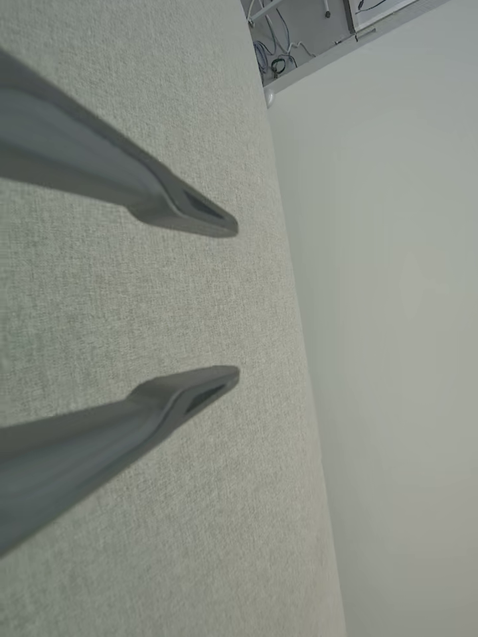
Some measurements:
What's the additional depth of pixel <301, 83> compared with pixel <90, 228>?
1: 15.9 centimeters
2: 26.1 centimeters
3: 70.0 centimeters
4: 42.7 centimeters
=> 4
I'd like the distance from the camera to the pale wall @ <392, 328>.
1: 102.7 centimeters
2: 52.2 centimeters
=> 2
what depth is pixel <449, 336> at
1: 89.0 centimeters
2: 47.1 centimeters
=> 2
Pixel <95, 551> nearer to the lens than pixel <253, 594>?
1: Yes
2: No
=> 1
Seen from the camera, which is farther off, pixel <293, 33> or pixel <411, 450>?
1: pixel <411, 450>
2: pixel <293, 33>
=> 2
